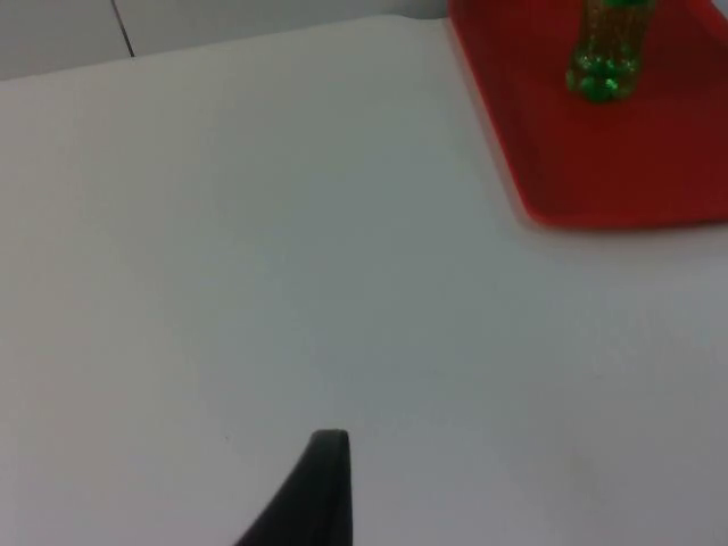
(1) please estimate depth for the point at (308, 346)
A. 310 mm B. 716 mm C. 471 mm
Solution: C
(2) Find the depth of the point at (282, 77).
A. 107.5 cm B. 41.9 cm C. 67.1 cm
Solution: C
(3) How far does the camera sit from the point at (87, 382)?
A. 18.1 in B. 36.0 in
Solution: A
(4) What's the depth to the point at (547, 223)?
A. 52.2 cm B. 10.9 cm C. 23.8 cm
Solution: A
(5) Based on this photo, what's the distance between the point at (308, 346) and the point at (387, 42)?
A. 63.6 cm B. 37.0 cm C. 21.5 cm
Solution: B
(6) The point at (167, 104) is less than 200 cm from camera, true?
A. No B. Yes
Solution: B
